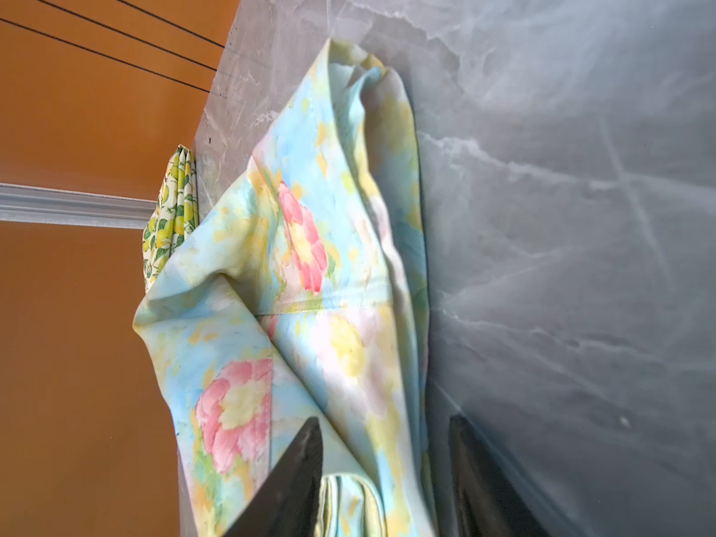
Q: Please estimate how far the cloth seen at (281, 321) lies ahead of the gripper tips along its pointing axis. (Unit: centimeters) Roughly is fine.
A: ~7 centimeters.
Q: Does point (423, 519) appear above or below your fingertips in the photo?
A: Below.
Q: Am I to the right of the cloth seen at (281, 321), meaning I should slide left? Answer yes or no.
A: Yes.
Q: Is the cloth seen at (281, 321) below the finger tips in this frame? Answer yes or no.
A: No.
